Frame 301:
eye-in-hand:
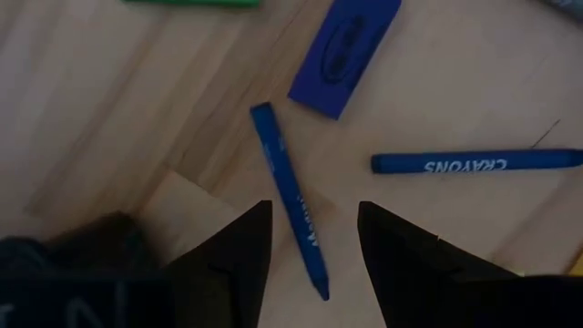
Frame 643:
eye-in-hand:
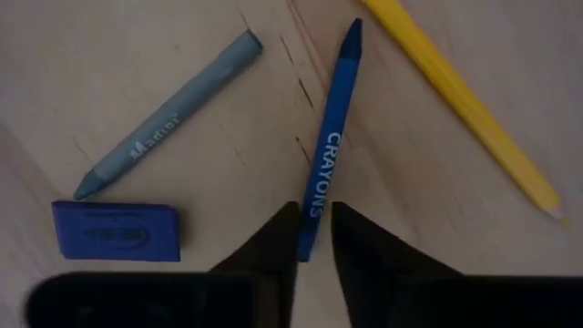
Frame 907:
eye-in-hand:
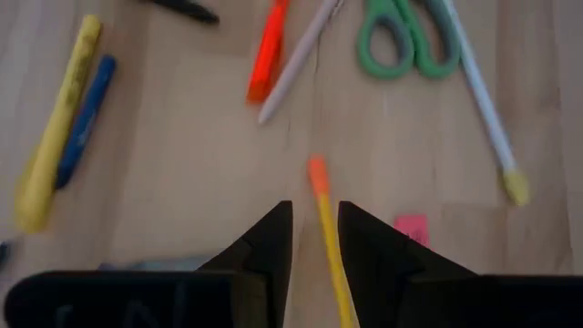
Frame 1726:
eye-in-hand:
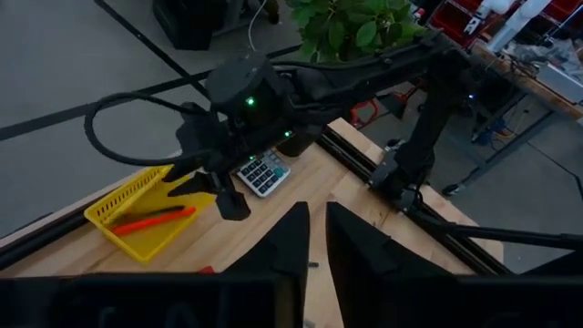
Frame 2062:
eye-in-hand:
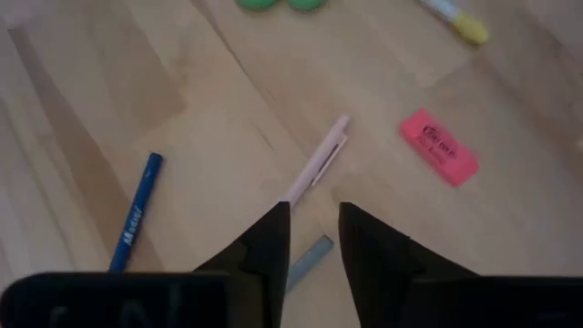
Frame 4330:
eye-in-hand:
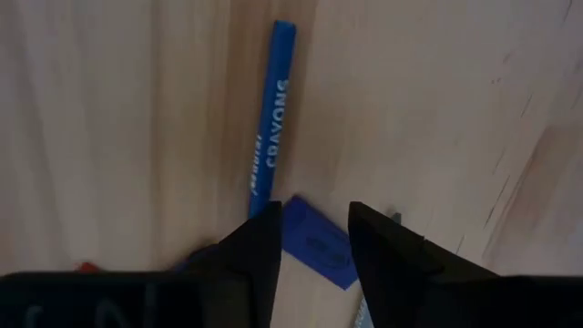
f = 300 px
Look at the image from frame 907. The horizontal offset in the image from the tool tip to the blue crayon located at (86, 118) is 0.137 m to the left.
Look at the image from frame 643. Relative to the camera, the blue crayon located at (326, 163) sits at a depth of 0.104 m.
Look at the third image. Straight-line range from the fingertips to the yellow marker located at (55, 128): 0.169 m.
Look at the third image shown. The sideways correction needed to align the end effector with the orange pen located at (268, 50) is 0.026 m to the left.
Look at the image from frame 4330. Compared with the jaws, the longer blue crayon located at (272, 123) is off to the left.
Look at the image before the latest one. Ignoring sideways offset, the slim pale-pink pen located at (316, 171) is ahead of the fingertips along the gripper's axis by 0.079 m.
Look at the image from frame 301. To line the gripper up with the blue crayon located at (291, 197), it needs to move 0.011 m to the left.
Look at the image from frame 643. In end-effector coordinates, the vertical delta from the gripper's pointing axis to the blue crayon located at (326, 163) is 0.021 m up.
